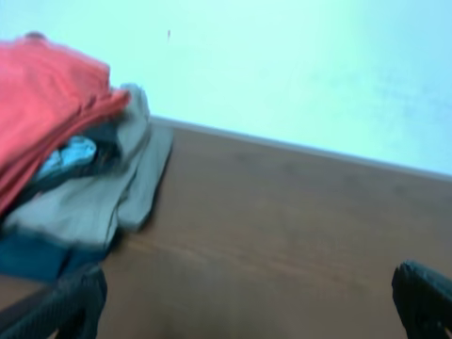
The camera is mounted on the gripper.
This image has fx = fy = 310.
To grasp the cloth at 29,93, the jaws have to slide left.
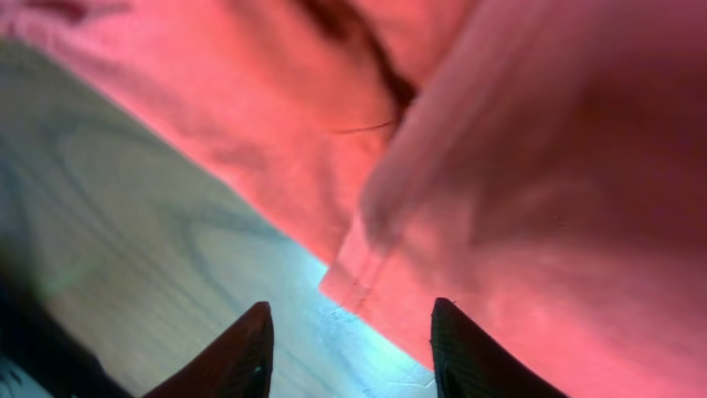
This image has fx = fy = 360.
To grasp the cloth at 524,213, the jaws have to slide right.
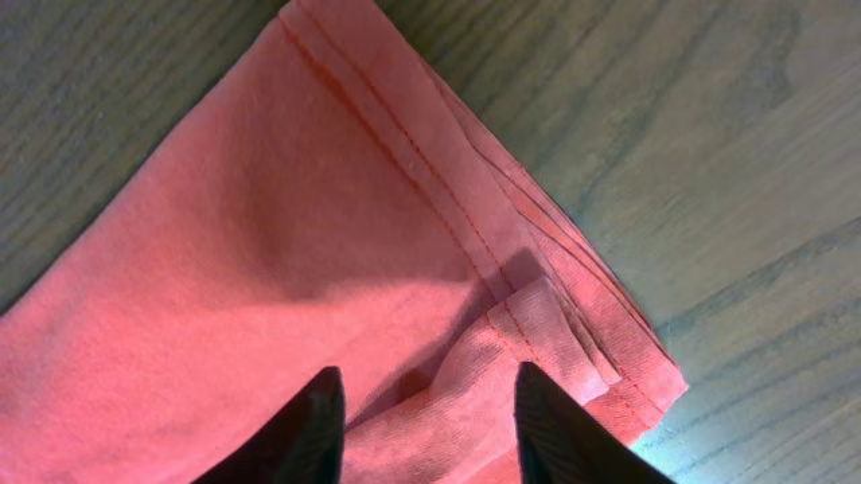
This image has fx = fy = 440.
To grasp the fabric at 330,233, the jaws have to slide left.
